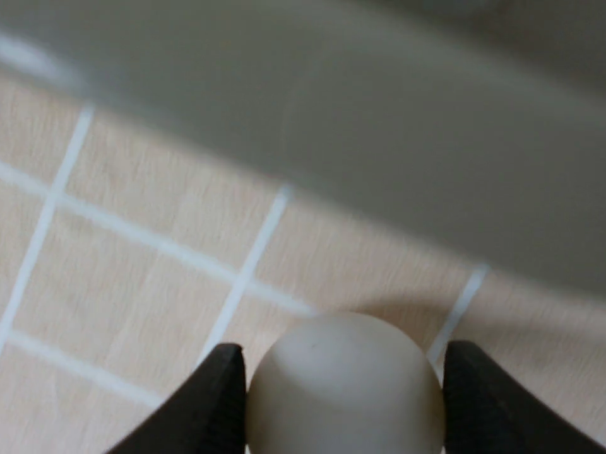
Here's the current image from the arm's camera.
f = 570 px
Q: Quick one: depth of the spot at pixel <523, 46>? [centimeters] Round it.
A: It's about 12 cm away.
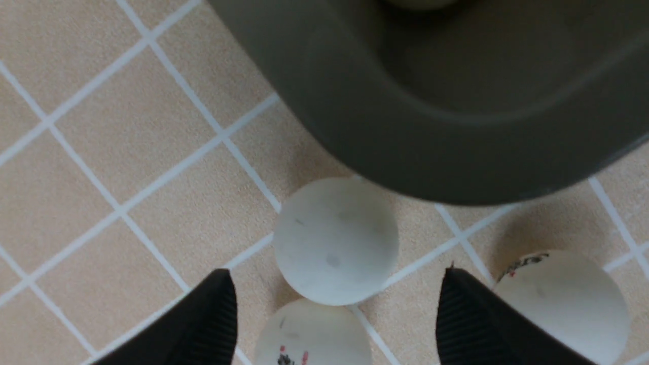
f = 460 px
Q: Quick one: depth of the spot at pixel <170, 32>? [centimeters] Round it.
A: It's about 15 cm away.
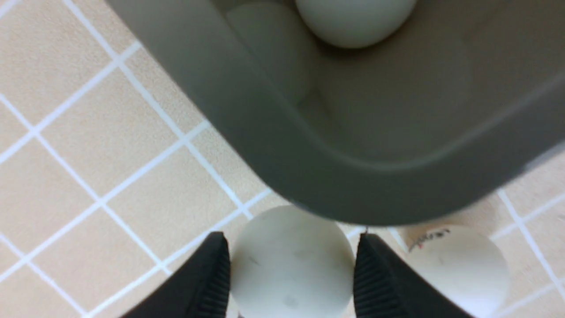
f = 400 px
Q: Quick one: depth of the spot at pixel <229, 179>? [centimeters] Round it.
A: It's about 17 cm away.
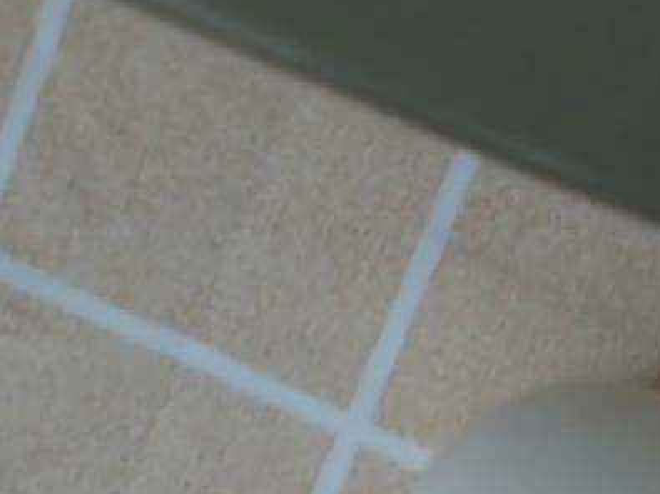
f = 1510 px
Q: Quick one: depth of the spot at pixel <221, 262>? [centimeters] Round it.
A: It's about 17 cm away.
